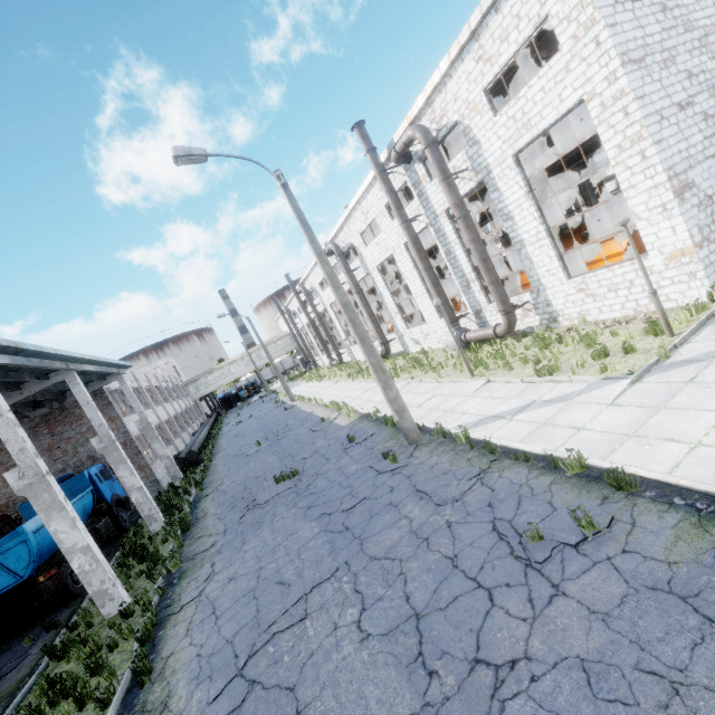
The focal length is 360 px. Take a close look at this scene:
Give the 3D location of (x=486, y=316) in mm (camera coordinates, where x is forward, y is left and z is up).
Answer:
(18547, -6694, 2116)

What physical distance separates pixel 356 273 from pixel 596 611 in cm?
2703

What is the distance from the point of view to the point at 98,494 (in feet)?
57.6

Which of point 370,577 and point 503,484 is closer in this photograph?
point 370,577

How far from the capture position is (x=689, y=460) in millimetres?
5422

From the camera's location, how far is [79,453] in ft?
70.0

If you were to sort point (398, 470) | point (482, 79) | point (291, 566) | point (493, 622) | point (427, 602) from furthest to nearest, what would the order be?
point (482, 79)
point (398, 470)
point (291, 566)
point (427, 602)
point (493, 622)

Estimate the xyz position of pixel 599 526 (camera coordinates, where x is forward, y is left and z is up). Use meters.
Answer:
(4.89, -3.31, -2.32)

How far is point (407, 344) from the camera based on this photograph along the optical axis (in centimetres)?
2762

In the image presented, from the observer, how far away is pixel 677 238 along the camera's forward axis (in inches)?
403

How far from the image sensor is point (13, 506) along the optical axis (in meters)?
20.2

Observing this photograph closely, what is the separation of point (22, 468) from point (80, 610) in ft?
16.0

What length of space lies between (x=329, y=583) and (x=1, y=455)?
2365 cm

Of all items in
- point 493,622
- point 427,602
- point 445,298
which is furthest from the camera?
point 445,298

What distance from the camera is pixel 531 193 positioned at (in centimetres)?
1348

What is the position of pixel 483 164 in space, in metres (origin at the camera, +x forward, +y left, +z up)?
(14.46, -5.08, 7.80)

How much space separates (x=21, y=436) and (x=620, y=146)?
61.0ft

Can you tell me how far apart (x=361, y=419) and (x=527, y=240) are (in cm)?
1031

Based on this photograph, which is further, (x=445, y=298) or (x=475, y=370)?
(x=445, y=298)

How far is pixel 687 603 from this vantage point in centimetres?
374

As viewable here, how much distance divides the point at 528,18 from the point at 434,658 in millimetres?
15890

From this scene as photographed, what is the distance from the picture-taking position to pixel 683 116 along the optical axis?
1024 cm
